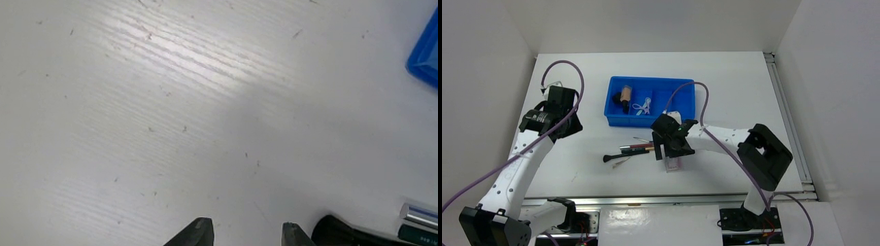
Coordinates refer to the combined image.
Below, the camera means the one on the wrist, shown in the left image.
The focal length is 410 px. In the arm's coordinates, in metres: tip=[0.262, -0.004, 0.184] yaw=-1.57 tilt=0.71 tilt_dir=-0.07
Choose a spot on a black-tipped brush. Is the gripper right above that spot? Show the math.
Black-tipped brush: pixel (338, 232)
Going straight down, the gripper lands at: (240, 167)
Error right in the image: about 0.079 m
Error up in the image: about -0.052 m
Image right, in the arm's axes = (cos(yaw), sin(yaw)) = (cos(-1.57), sin(-1.57)) = (0.001, -1.000)
Image up, in the arm's axes = (-sin(yaw), cos(yaw)) = (1.000, 0.001)
Move = error right * image right + error up * image up = 0.079 * (0.001, -1.000) + (-0.052) * (1.000, 0.001) = (-0.052, -0.079) m
Goal = tip + move = (0.262, -0.004) + (-0.052, -0.079) = (0.210, -0.083) m
Distance to move = sqrt((-0.052)^2 + (-0.079)^2) = 0.095 m
Lined up (within 0.02 m)? 0.095 >= 0.02, so no
